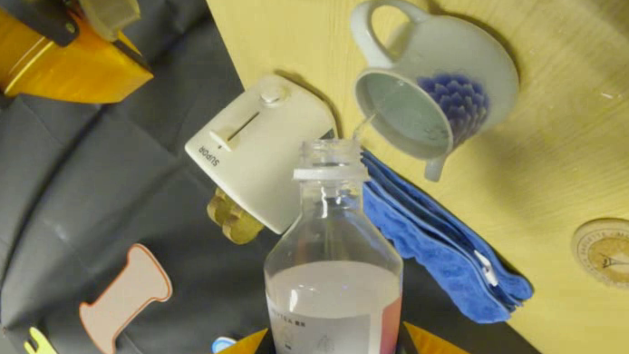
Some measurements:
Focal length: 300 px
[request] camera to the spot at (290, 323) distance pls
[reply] 3.9 inches.
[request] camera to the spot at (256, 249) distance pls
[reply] 19.4 inches.
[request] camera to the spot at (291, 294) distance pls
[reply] 3.9 inches.
